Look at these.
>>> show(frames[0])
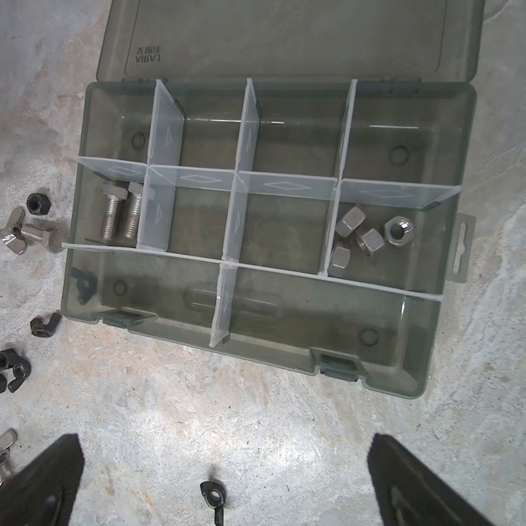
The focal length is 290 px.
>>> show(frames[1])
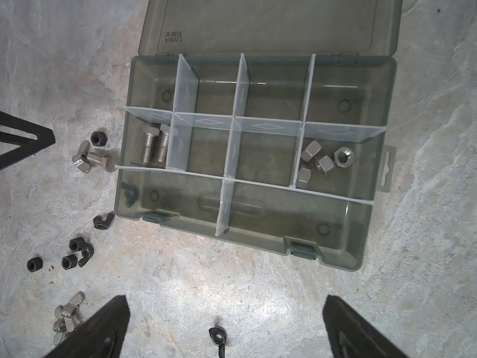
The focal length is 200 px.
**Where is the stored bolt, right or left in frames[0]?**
left

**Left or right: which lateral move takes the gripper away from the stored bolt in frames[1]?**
right

